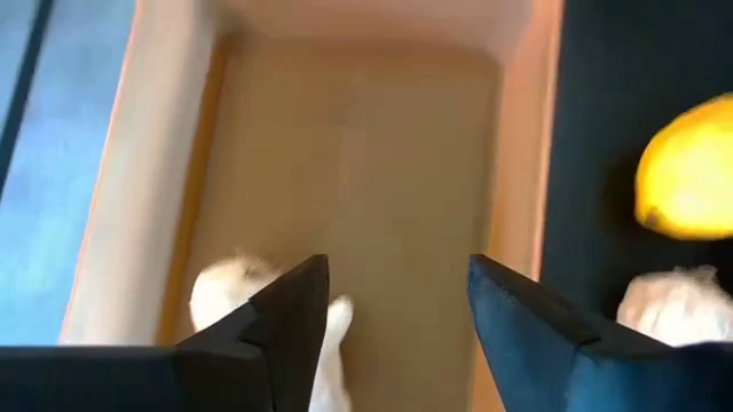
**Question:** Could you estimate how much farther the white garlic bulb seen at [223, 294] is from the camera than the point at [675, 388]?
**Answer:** 12.9 centimeters

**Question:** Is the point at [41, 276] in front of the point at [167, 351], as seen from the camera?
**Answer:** no

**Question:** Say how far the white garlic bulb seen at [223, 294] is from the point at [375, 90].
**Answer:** 13.7 centimeters

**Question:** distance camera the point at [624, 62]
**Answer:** 20.0 centimeters

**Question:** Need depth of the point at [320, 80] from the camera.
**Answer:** 22.2 centimeters

